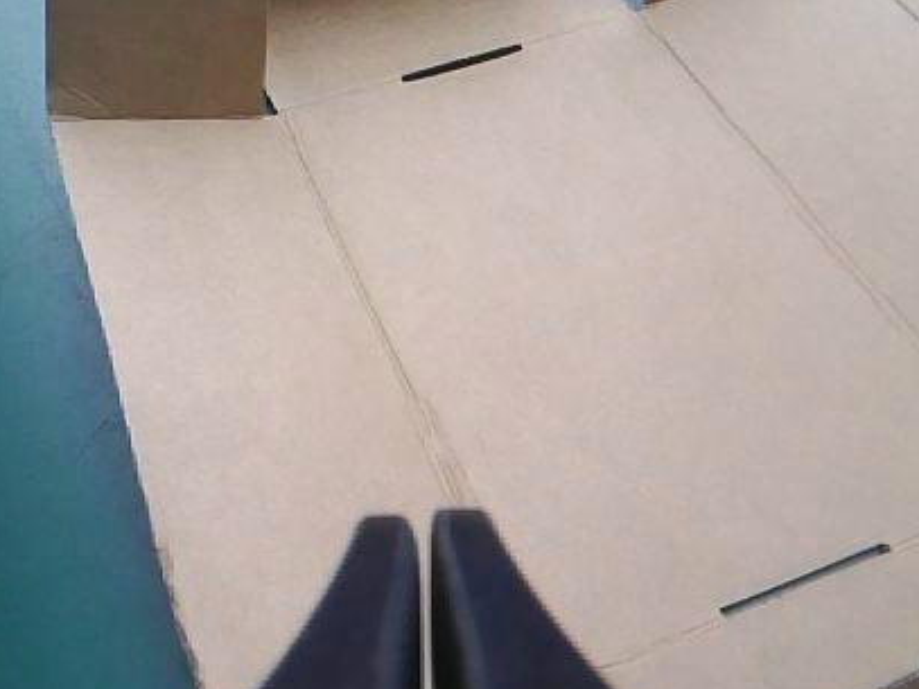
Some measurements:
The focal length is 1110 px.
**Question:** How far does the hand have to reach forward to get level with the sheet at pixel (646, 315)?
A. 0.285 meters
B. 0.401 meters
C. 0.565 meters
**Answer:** A.

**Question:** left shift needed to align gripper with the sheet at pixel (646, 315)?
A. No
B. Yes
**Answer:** A.

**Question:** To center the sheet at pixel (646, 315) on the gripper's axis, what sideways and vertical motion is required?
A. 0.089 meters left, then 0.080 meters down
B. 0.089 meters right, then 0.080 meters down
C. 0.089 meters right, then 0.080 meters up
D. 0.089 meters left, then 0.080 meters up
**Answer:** B.

